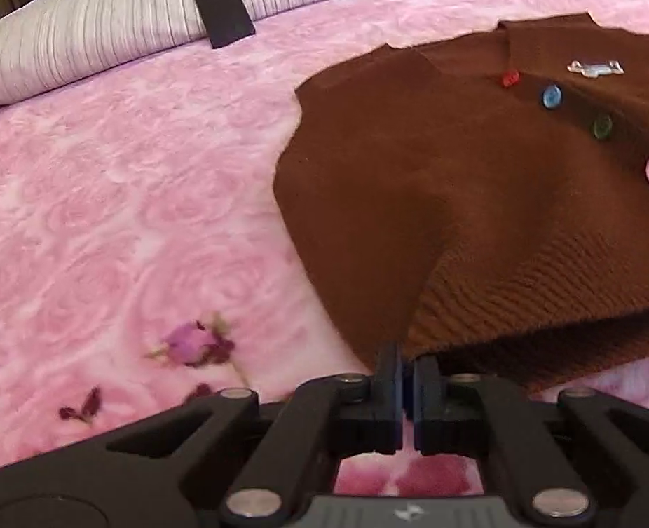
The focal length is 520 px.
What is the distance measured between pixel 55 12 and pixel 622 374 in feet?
3.448

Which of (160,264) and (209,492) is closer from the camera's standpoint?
(209,492)

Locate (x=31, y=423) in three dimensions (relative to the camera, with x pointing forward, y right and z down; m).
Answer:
(0.260, -0.167, 0.088)

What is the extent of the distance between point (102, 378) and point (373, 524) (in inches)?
9.97

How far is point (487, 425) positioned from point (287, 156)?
33.7 centimetres

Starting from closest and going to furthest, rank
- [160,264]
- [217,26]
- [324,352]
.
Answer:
[324,352]
[160,264]
[217,26]

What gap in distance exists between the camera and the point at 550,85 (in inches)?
14.37

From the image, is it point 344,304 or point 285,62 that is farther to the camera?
point 285,62

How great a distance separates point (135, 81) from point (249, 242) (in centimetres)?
53.5

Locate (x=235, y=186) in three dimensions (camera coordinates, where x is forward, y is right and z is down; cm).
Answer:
(41.2, -6.9, -5.9)

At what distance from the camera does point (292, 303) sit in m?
0.288

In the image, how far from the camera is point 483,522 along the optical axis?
60 mm

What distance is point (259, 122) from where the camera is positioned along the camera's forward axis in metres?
0.507

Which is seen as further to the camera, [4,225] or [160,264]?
[4,225]

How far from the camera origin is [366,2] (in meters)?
0.791

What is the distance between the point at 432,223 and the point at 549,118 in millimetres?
146

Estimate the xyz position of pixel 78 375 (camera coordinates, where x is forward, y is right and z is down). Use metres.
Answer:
(0.283, -0.143, 0.063)

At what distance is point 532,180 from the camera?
28.7 centimetres

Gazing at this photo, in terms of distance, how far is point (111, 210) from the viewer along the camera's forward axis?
44.1 centimetres

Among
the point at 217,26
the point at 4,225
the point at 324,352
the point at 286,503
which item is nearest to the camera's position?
the point at 286,503

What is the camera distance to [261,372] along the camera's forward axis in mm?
253

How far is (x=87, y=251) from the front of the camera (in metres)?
0.394

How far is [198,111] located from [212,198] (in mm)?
216
